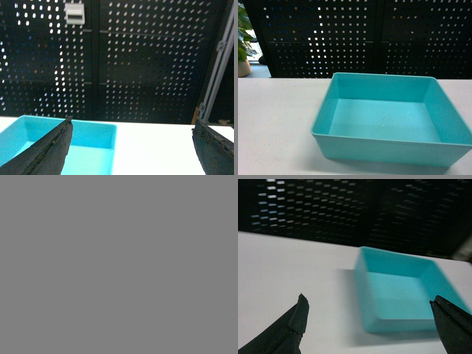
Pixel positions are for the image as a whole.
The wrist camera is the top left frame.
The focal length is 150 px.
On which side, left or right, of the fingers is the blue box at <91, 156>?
left
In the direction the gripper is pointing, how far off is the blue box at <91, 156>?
approx. 8.0 inches
